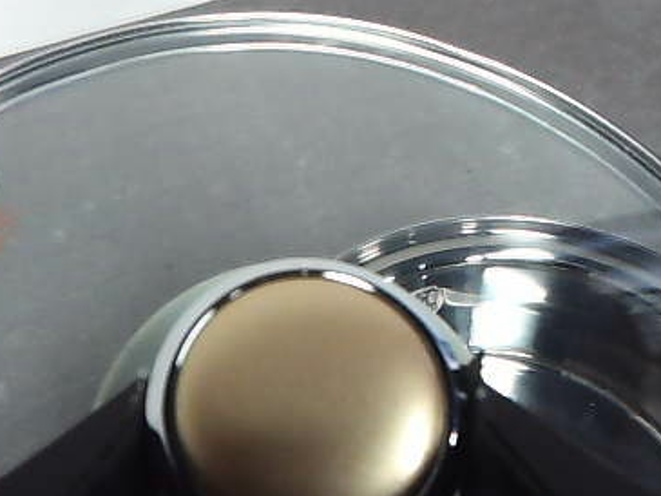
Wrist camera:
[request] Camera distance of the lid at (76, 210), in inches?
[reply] 7 inches from the camera.
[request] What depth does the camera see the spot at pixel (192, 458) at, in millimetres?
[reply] It's 103 millimetres away.
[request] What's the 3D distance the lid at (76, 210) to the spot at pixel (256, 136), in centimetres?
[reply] It's about 4 centimetres.
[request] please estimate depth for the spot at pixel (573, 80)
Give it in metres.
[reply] 0.68 metres from the camera.
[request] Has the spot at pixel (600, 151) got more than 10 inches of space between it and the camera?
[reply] No.
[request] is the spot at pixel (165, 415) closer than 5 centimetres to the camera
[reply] No.
